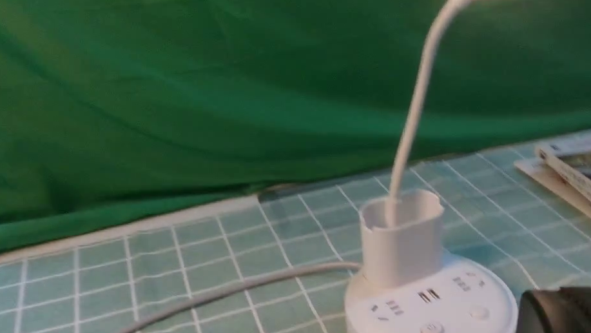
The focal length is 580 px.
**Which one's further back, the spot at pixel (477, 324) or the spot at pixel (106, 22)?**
The spot at pixel (106, 22).

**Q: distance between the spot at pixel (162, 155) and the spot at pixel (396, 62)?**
Approx. 274 millimetres.

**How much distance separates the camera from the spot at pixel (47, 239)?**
Approx. 622 millimetres.

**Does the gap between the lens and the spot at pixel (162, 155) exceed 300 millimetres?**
Yes.

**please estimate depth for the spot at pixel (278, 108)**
Approx. 640 millimetres.

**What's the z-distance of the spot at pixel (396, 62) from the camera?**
Approx. 644 millimetres.

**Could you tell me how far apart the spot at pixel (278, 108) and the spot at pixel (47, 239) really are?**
Approx. 275 millimetres.

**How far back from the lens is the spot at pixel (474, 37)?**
Approx. 649 millimetres.

